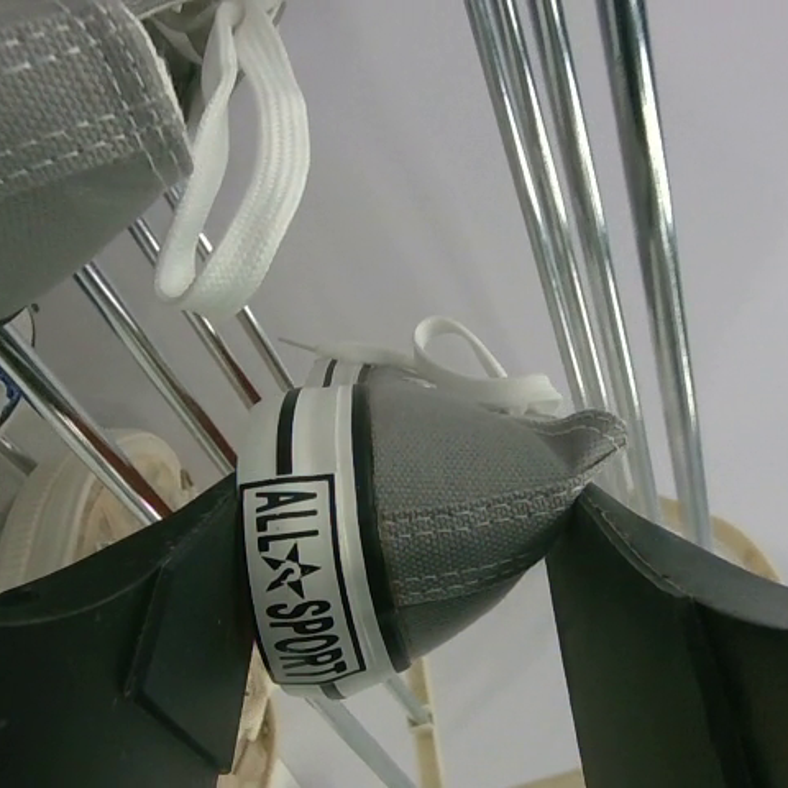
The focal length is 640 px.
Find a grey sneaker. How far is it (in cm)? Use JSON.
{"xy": [401, 501], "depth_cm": 11.7}
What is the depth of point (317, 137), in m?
0.378
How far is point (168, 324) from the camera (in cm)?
41.8
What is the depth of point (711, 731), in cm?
6.4
